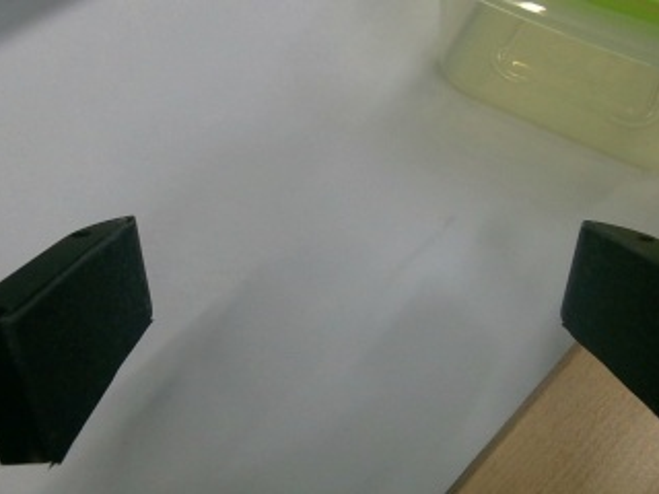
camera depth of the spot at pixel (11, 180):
5.5 in.
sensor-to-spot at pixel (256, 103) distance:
6.0 in.
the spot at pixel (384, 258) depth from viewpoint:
5.1 in.
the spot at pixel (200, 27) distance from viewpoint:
6.6 in.
